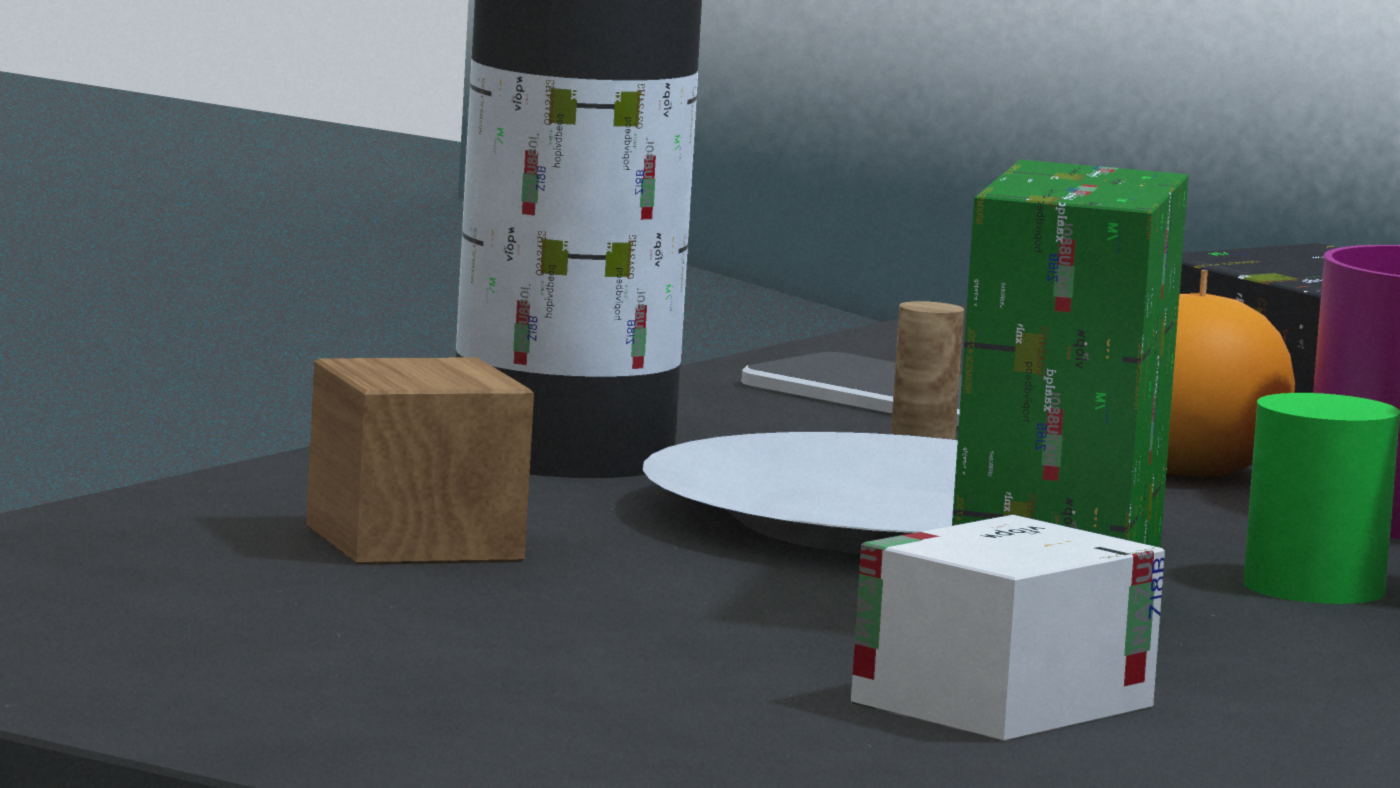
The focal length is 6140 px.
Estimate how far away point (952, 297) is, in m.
6.682
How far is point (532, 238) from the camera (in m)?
2.355
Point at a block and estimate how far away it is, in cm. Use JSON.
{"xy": [419, 460], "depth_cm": 219.1}
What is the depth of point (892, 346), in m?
2.701
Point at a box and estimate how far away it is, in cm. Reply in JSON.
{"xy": [1007, 626], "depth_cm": 197.8}
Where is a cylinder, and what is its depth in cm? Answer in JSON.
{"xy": [1321, 498], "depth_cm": 221.8}
